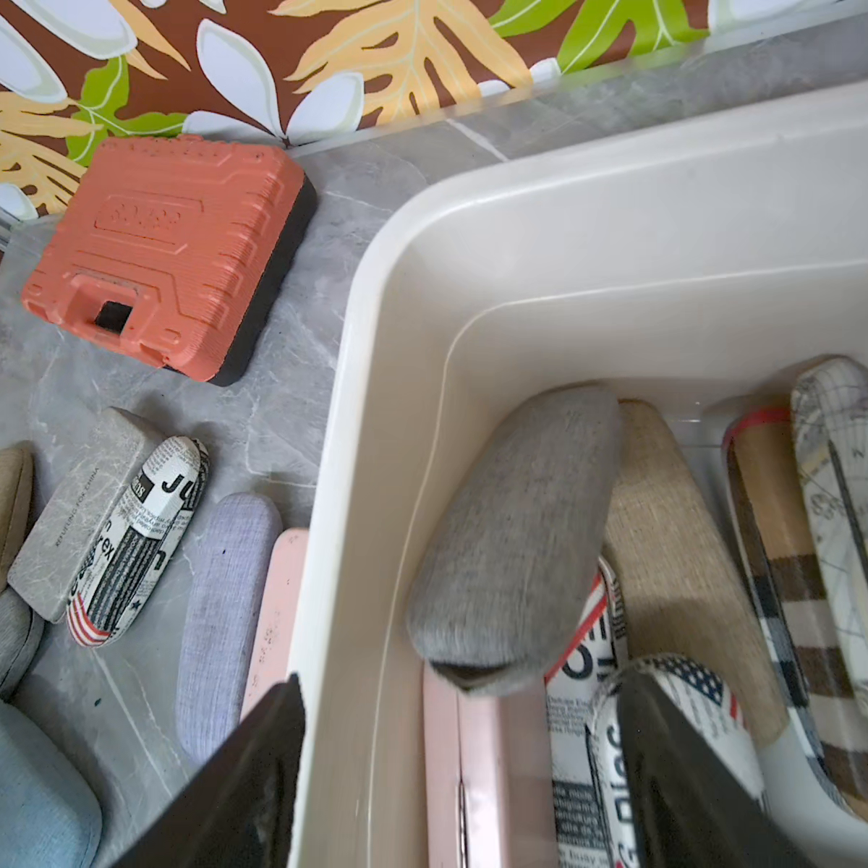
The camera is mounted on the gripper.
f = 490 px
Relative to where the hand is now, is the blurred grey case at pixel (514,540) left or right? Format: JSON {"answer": "right"}
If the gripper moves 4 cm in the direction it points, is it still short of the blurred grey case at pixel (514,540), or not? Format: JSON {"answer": true}
